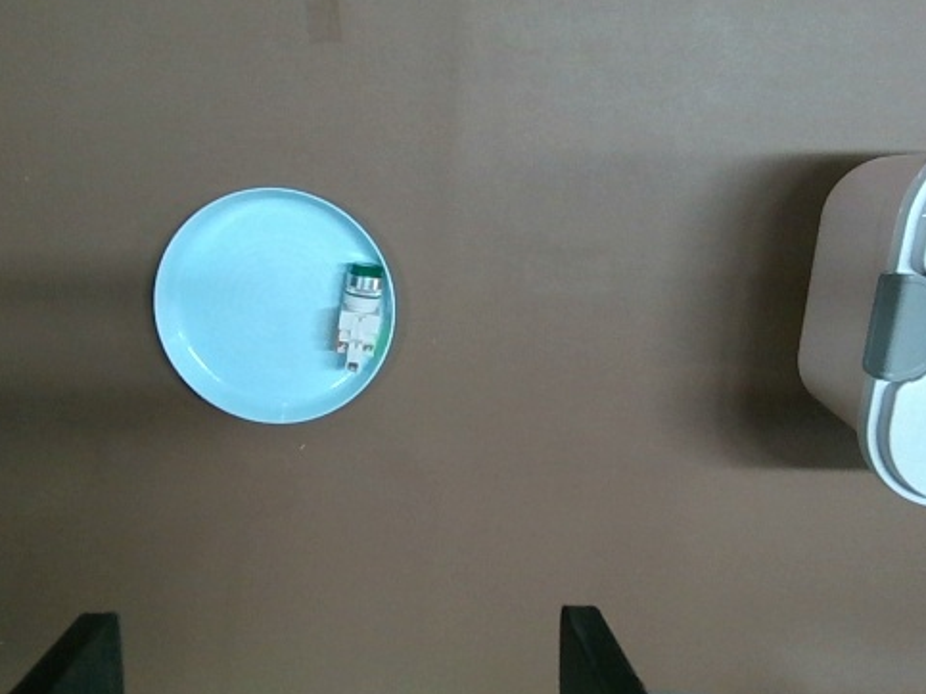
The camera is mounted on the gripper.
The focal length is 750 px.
the depth at the white-and-green component (centimeters)? Round it. Answer in JSON. -> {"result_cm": 55}
What's the minimum gripper opening that fits around the blue plate (centimeters)? Round it. Answer in JSON. -> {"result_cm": 19}
